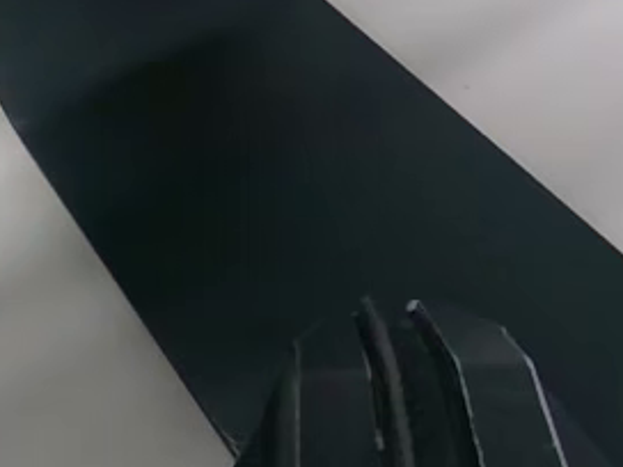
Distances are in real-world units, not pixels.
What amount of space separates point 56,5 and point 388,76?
52 mm

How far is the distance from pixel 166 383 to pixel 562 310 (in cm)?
5.0

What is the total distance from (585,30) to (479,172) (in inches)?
1.28

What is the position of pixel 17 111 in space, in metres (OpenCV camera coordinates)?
(-0.043, -0.018, 0.129)

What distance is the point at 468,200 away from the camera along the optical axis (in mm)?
123

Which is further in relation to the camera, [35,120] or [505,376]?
[35,120]

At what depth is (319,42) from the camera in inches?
5.50

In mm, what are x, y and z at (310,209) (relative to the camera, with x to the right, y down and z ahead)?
(0, -3, 121)

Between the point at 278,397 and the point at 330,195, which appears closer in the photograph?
the point at 278,397

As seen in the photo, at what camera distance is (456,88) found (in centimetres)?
13.2

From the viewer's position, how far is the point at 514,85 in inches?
5.20

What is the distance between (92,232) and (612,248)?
0.068 metres

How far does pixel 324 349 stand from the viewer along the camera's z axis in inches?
3.22

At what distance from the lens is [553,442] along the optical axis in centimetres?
6.7

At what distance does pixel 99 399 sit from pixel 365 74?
6.4 cm

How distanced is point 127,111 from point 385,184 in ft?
0.128

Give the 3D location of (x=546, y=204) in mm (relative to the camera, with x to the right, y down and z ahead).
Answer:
(32, -4, 122)

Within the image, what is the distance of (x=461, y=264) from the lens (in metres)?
0.116

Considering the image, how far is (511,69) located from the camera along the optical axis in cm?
13.4

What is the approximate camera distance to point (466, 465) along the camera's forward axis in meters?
0.065
